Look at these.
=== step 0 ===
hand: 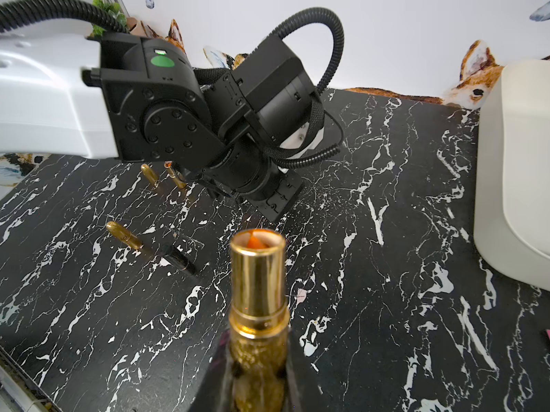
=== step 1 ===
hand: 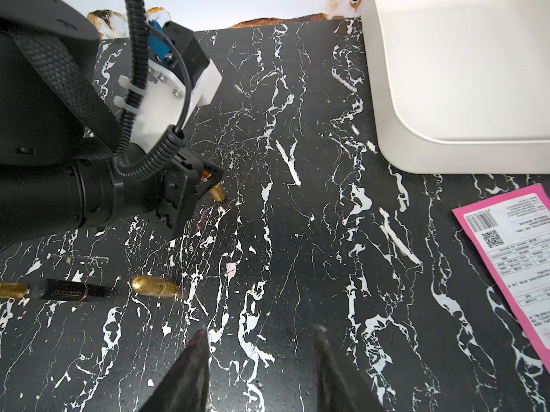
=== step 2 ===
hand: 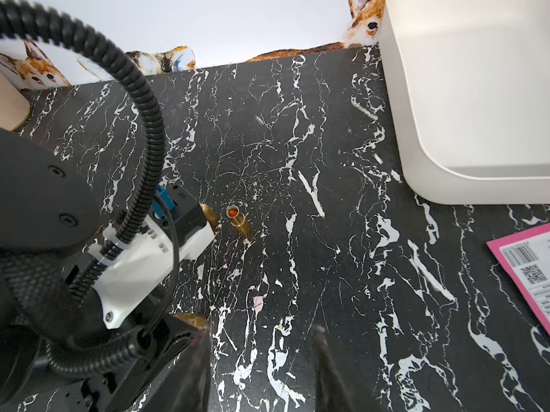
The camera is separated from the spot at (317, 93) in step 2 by 42 cm.
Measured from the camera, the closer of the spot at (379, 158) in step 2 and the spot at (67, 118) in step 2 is the spot at (379, 158) in step 2.
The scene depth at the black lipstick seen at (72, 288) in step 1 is 24 cm.
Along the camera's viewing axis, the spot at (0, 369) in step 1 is 26 cm out.
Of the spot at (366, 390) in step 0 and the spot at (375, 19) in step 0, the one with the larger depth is the spot at (375, 19) in step 0.
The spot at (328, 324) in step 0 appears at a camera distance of 31 cm.
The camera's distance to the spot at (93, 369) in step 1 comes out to 26 cm.
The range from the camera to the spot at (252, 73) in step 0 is 18 cm.
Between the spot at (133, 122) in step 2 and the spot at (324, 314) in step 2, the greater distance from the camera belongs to the spot at (133, 122) in step 2.
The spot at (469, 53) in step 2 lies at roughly 41 cm from the camera.
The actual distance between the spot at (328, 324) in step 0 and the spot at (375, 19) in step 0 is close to 52 cm.
